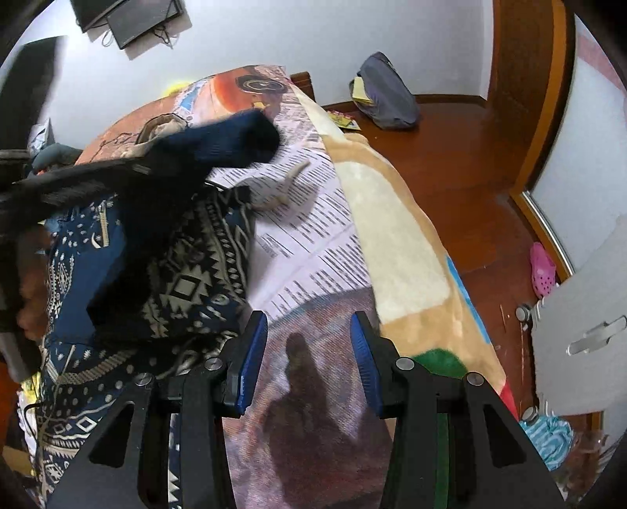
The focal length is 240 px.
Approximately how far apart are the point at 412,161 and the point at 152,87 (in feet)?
4.889

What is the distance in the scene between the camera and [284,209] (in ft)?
0.698

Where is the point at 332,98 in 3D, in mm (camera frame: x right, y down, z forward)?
(165, -991, 1249)

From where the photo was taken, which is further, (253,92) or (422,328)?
(253,92)

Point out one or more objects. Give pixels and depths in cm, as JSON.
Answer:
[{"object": "patterned hoodie", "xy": [165, 282], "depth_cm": 16.4}, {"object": "bed", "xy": [396, 251], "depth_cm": 18.7}]

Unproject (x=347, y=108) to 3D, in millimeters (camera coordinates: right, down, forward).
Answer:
(258, -942, 1294)

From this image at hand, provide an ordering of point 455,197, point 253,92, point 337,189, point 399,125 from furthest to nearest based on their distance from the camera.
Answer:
point 399,125 > point 455,197 > point 253,92 > point 337,189

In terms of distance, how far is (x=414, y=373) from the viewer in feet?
0.222

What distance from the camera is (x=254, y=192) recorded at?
236mm

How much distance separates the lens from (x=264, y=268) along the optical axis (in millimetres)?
182

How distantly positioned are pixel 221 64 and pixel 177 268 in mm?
1379

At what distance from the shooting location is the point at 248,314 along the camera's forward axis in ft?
0.534

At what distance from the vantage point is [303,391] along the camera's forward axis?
0.129 metres

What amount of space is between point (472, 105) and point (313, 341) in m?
2.003

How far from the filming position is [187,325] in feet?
0.503

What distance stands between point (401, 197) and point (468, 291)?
59.2 centimetres

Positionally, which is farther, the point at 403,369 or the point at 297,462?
the point at 297,462

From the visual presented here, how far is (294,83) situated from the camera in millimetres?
635
